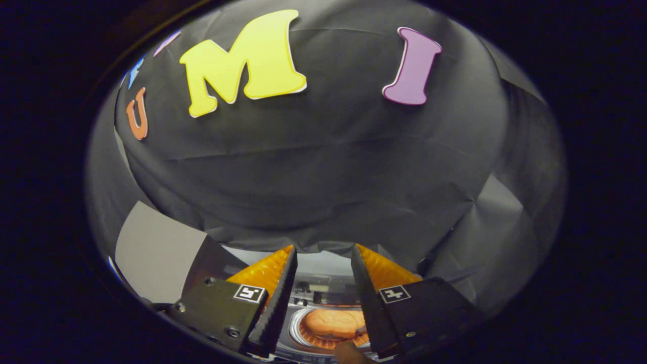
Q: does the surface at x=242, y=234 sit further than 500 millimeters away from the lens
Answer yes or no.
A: Yes
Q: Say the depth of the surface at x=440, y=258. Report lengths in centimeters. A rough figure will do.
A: ~52 centimeters
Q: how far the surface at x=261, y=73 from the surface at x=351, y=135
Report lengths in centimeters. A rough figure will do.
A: ~30 centimeters
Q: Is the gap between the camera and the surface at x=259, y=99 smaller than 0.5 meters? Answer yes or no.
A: Yes
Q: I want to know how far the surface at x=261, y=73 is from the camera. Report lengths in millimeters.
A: ~251 millimeters
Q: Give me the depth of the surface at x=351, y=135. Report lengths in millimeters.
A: ~418 millimeters
